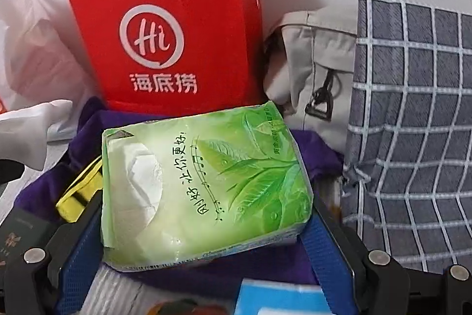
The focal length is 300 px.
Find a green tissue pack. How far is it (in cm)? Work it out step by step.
Position in the image: (210, 185)
Edges: (190, 116), (213, 257)
Apparent span = √((213 - 190)² + (257 - 116)²) = 143 px
Real span ≈ 5.2 cm
Depth = focal length × real span / apparent span = 300 × 5.2 / 143 = 10.9 cm
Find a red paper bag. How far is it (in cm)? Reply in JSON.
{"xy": [167, 9], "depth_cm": 32.5}
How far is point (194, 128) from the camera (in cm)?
11.4
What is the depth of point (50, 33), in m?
0.43
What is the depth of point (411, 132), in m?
0.26
